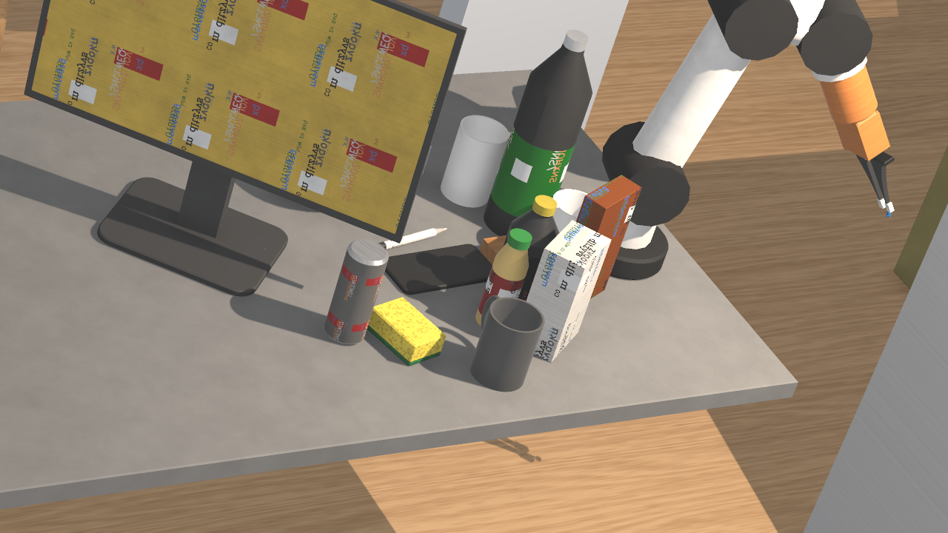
measured depth of the can at pixel (356, 292): 3.6 m
farther from lens, the bottle at pixel (507, 269) or the surface at (645, 104): the surface at (645, 104)
the can at pixel (356, 292) to the mug at pixel (506, 343) dist: 0.2 m
the box at pixel (566, 284) camera depth: 3.6 m
the mug at pixel (506, 343) depth (from camera): 3.6 m
est. distance the box at pixel (566, 284) to the surface at (10, 52): 1.9 m
d(the bottle at pixel (507, 269), the surface at (63, 471)): 0.7 m
